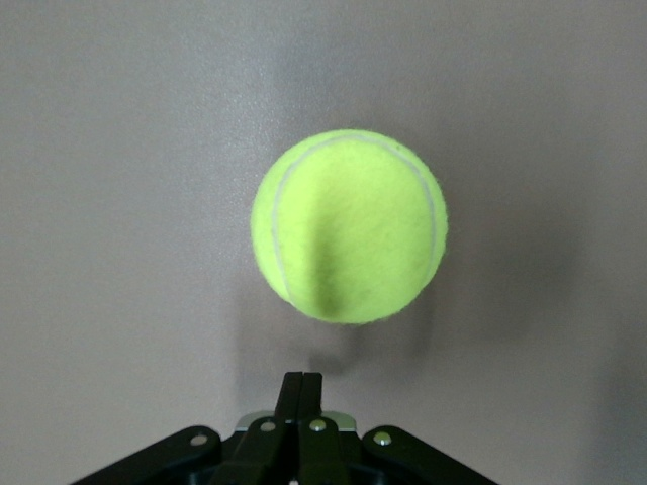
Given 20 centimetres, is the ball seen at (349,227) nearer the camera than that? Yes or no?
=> Yes
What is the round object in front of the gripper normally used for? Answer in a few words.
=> Playing a racket sport
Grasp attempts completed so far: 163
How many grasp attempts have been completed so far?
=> So far, 163 grasp attempts have been completed.
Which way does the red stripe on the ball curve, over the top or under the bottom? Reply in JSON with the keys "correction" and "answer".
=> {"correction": "The stripe on the ball is white, not red.", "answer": "over the top"}
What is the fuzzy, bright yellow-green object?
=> It is a tennis ball.
